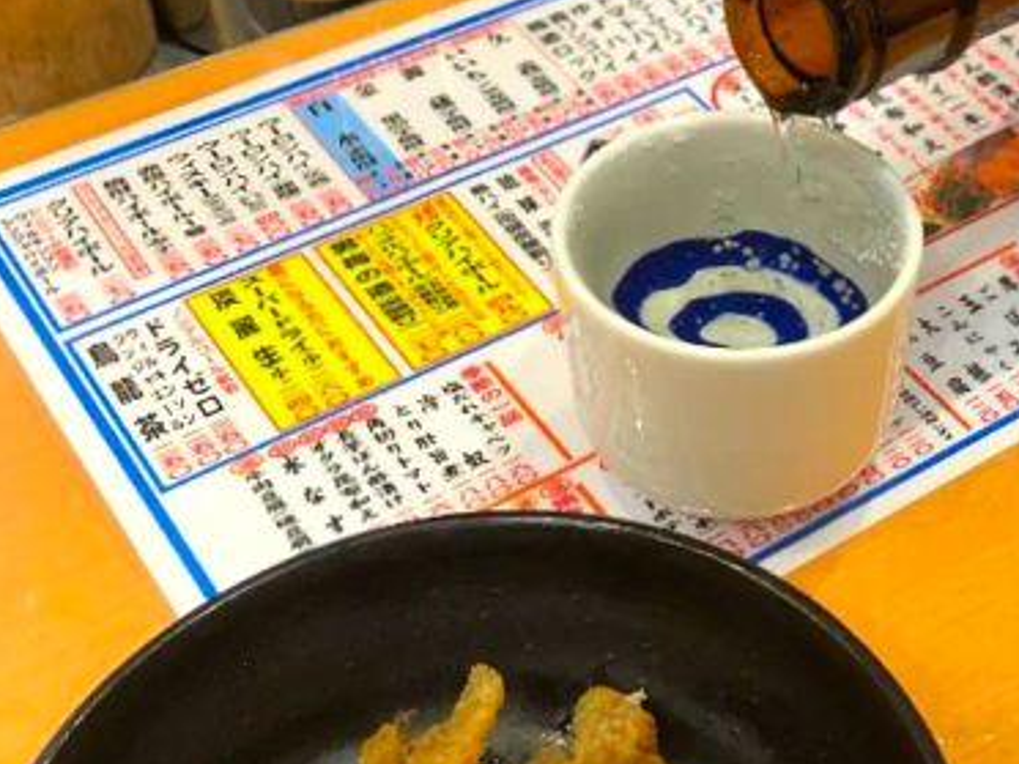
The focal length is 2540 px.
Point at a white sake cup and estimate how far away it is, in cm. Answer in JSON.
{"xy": [708, 387], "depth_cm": 48.3}
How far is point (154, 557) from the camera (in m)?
0.51
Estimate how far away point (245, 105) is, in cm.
60.9
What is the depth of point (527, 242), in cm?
58.0
